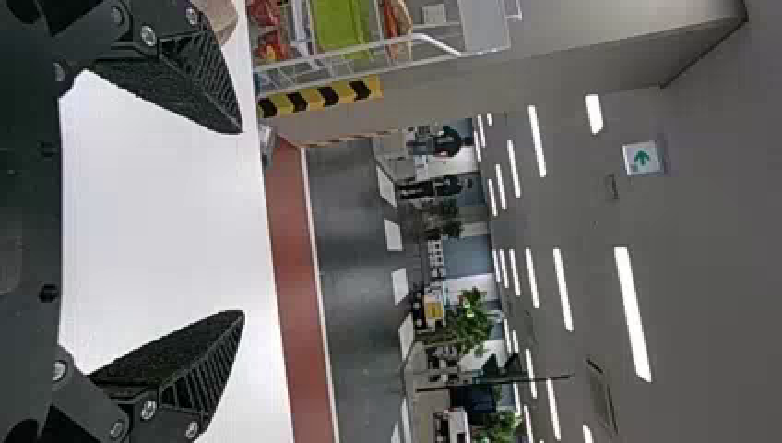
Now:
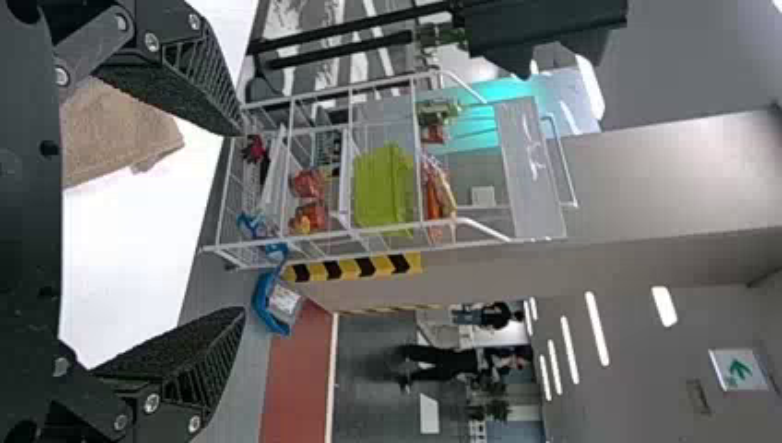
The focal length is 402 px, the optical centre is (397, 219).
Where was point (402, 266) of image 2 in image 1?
[363, 92]
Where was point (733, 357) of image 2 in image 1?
[639, 148]
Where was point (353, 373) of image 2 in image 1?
[325, 202]
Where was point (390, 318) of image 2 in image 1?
[350, 149]
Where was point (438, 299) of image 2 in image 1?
[395, 125]
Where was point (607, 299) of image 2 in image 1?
[547, 112]
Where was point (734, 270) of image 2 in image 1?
[652, 72]
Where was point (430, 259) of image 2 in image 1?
[389, 82]
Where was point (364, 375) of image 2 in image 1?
[334, 203]
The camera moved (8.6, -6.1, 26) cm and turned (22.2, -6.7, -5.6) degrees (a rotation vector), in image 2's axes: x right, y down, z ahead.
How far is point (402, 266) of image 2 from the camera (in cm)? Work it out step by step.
Match in image 1: (363, 92)
Lens distortion: small
Corrected for the turn = (363, 92) rotated by (-22.2, 6.7, 5.6) degrees = (416, 252)
Disparity in x = 416 - 402 = 14 px
Pixels from centre = 416 - 397 = 19 px
Depth = (focal length · move right - pixels from centre · move ahead) / disparity = (402 · 8.6 - 19 · 26) / 14 = (3457.2 - 494) / 14 = 2963.2 / 14 = 211.7 cm
